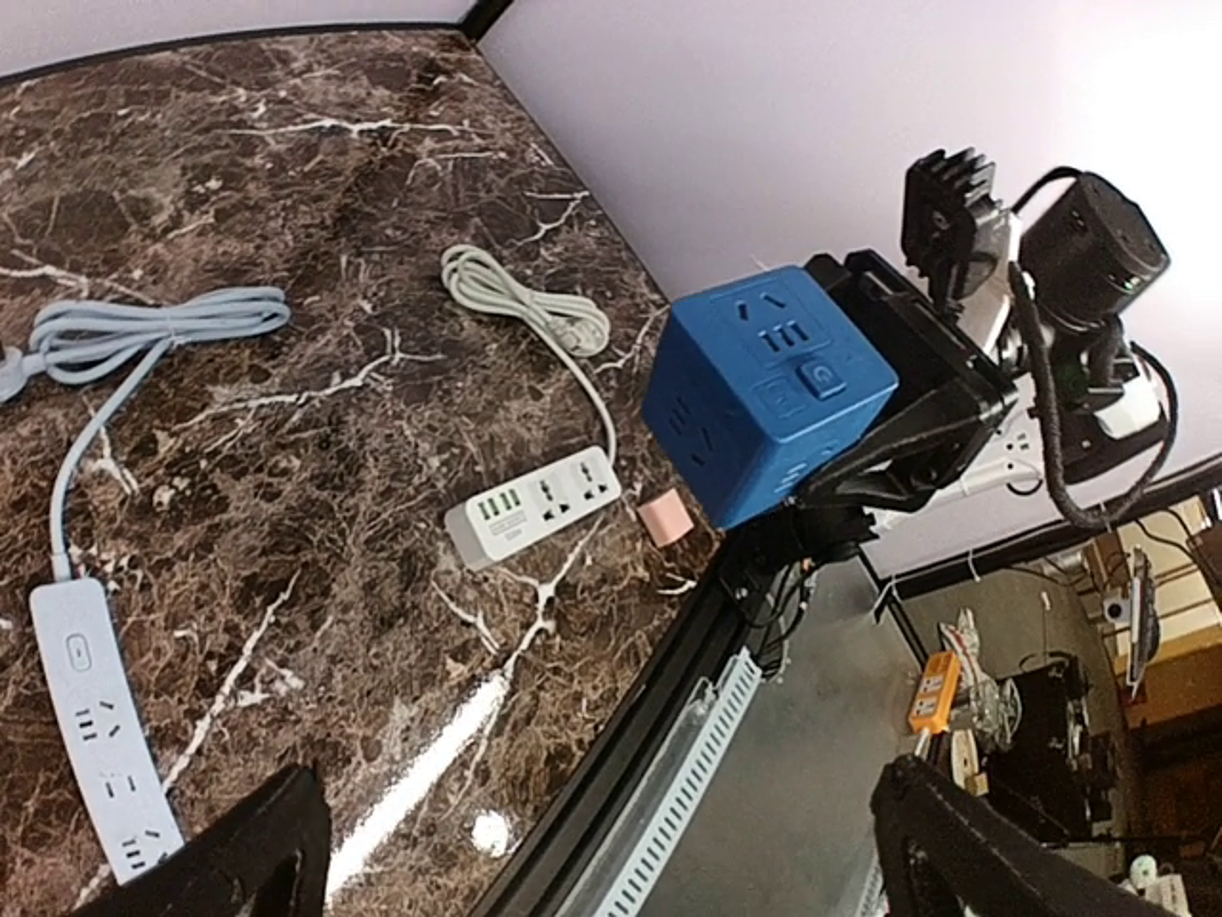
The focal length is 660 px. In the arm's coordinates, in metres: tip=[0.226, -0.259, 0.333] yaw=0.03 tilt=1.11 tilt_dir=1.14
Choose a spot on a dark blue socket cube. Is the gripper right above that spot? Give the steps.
Dark blue socket cube: pixel (770, 383)
Going straight down, the gripper lands at: (226, 771)
Error right in the picture ≈ 0.069 m
Error up in the picture ≈ 0.114 m
Picture right, in the arm's axes = (cos(yaw), sin(yaw)) = (cos(0.03), sin(0.03)) = (1.000, 0.030)
Picture up, in the arm's axes = (-sin(yaw), cos(yaw)) = (-0.030, 1.000)
Move = error right · picture right + error up · picture up = 0.069 · (1.000, 0.030) + 0.114 · (-0.030, 1.000) = (0.066, 0.116) m
Target = tip + move = (0.226, -0.259) + (0.066, 0.116) = (0.292, -0.143) m
Distance to move = √(0.066² + 0.116²) = 0.133 m
Lined up (within 0.02 m)? 0.133 ≥ 0.02, so no
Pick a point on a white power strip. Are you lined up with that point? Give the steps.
White power strip: pixel (510, 516)
Going straight down, the gripper lands at: (226, 771)
Error right in the picture ≈ 0.167 m
Error up in the picture ≈ 0.200 m
Picture right, in the arm's axes = (cos(yaw), sin(yaw)) = (cos(0.03), sin(0.03)) = (1.000, 0.030)
Picture up, in the arm's axes = (-sin(yaw), cos(yaw)) = (-0.030, 1.000)
Move = error right · picture right + error up · picture up = 0.167 · (1.000, 0.030) + 0.200 · (-0.030, 1.000) = (0.161, 0.205) m
Target = tip + move = (0.226, -0.259) + (0.161, 0.205) = (0.387, -0.054) m
Distance to move = √(0.161² + 0.205²) = 0.261 m
Lined up (within 0.02 m)? 0.261 ≥ 0.02, so no
